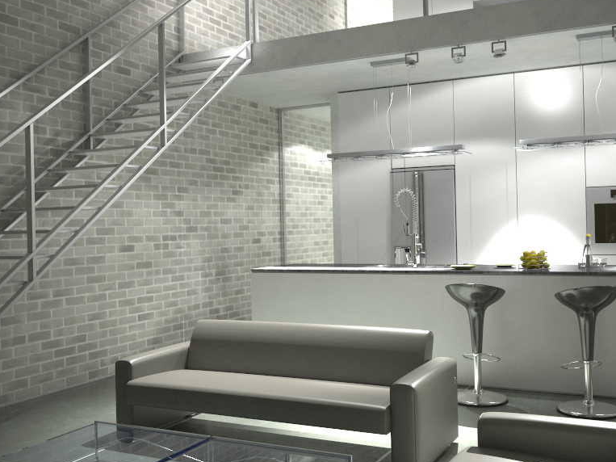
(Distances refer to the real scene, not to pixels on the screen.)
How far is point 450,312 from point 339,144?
3178 mm

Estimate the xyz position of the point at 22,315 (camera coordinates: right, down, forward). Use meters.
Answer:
(-2.36, 0.70, 5.94)

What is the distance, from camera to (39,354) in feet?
20.0

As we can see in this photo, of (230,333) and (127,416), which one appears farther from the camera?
(230,333)

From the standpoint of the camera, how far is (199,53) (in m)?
7.74

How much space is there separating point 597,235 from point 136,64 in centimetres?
501

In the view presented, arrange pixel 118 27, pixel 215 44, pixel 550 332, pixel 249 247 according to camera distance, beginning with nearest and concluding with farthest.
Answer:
pixel 550 332 < pixel 118 27 < pixel 215 44 < pixel 249 247

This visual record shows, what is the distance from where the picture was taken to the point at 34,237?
16.1 ft

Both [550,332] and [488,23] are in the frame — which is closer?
[550,332]

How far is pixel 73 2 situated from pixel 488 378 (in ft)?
16.2

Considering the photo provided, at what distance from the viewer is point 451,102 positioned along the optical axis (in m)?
7.99

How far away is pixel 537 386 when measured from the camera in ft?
19.0

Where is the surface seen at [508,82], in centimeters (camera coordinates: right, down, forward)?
(217, -160, 771)

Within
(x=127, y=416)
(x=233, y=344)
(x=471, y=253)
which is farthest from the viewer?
(x=471, y=253)

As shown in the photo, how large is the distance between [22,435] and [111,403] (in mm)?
928

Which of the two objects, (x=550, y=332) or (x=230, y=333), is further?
(x=550, y=332)

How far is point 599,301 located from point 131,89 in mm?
4772

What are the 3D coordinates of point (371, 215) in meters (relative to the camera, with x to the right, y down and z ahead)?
(0.76, -0.19, 8.46)

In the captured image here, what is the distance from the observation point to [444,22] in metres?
6.49

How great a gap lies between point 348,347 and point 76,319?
2.94 m

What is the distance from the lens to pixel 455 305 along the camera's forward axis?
6.08 m

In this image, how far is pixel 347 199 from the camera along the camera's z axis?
8603mm

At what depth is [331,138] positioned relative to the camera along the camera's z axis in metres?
8.69
